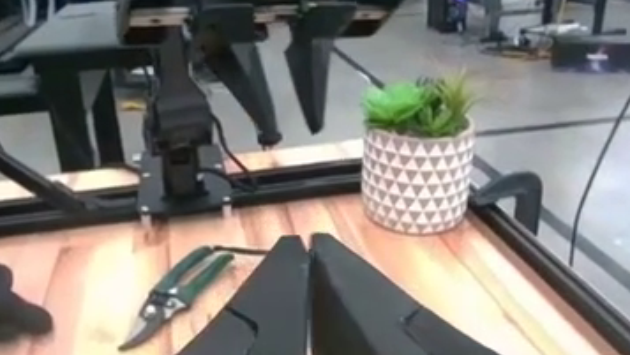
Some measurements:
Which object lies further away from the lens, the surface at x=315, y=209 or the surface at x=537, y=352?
The surface at x=315, y=209.
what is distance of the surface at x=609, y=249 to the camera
Around 2.250 metres.
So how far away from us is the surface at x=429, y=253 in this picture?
Around 0.675 metres.
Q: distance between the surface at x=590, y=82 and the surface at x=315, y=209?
Around 3.865 metres.
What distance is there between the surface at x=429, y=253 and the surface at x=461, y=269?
Around 0.042 metres.
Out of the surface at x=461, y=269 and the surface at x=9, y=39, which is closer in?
The surface at x=461, y=269.
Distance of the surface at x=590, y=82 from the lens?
Around 4.086 metres.
